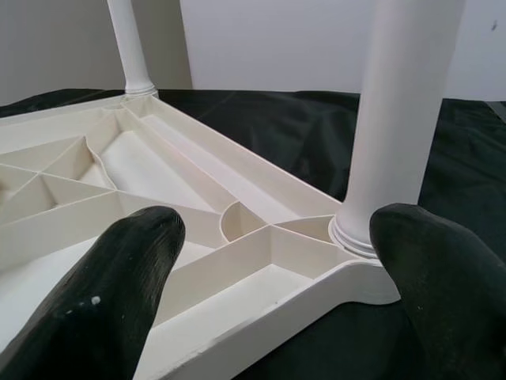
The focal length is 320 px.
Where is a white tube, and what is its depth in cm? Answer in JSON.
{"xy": [415, 32], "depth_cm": 11.8}
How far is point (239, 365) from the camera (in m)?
0.129
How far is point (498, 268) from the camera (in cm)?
6.5
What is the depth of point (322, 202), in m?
0.205
